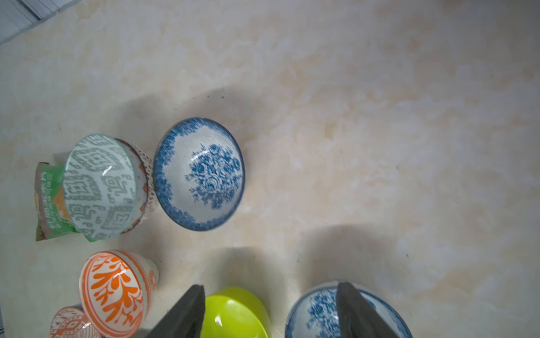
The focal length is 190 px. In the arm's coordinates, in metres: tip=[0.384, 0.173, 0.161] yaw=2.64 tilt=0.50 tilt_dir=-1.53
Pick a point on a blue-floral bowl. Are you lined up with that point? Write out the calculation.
Blue-floral bowl: at (199, 174)
Where the gripper would land: (301, 213)
Offset right in the image ≈ -0.135 m
Offset up in the image ≈ 0.045 m
Image right, in the arm's axes = (cos(yaw), sin(yaw)) = (cos(2.64), sin(2.64)) = (-0.877, 0.481)
Image up, in the arm's axes = (-sin(yaw), cos(yaw)) = (-0.481, -0.877)
Move = offset right · image right + offset up · image up = -0.135 · (-0.877, 0.481) + 0.045 · (-0.481, -0.877) = (0.097, -0.104) m
Goal = tip + move = (0.384, 0.173) + (0.097, -0.104) = (0.481, 0.069) m
Length of the move = √(0.097² + (-0.104)²) = 0.142 m
Lined up (within 0.02 m)? 0.142 ≥ 0.02, so no
